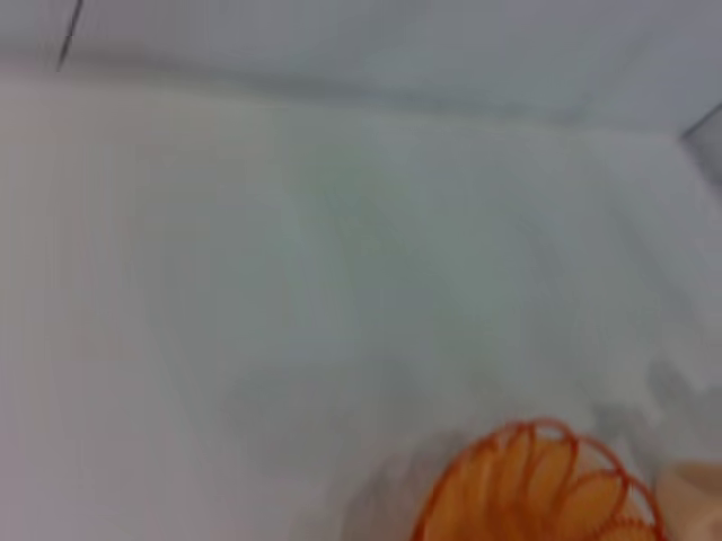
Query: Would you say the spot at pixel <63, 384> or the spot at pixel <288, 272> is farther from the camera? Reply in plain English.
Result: I'd go with the spot at pixel <288, 272>.
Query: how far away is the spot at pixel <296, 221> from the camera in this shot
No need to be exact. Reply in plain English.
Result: The depth is 41 centimeters.
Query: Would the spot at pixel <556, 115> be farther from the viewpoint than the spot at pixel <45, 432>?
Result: yes
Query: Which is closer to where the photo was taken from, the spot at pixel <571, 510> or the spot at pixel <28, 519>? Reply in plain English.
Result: The nearer one is the spot at pixel <28, 519>.
